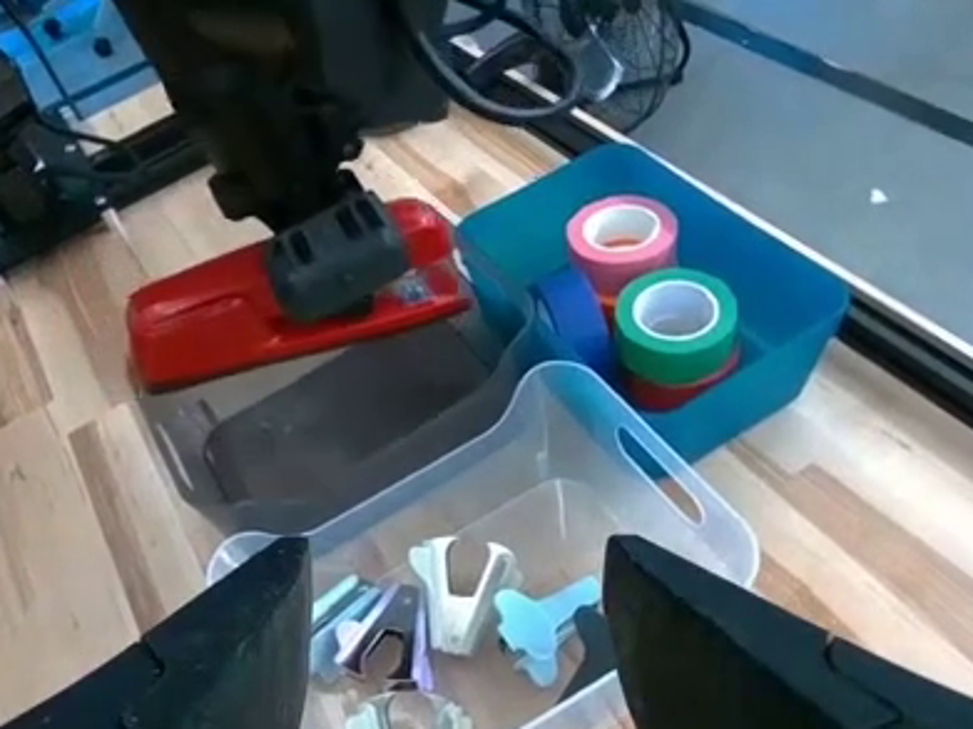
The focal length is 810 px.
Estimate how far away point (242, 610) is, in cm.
8.0
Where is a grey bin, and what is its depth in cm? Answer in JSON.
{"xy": [329, 441], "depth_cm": 48.2}
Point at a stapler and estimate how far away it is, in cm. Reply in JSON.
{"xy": [205, 322], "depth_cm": 38.2}
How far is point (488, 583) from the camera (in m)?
0.380
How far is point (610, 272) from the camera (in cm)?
44.8
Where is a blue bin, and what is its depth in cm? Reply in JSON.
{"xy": [777, 292], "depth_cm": 41.4}
